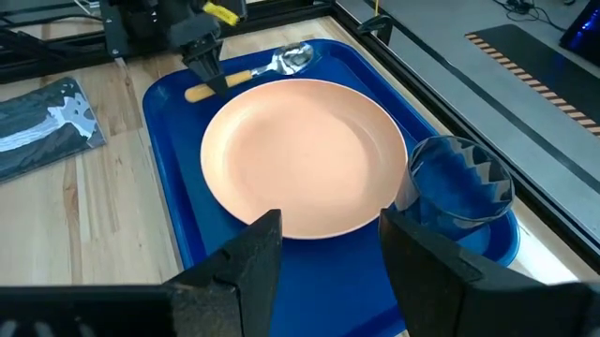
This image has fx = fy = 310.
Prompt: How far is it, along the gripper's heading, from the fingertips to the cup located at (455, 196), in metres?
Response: 0.182

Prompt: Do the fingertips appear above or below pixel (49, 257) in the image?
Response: above

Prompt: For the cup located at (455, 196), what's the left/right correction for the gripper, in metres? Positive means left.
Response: -0.139

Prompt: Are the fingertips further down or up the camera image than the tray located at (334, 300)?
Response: up

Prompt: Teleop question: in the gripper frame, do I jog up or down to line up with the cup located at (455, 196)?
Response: down

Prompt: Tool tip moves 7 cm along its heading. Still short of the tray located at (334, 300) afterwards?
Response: yes

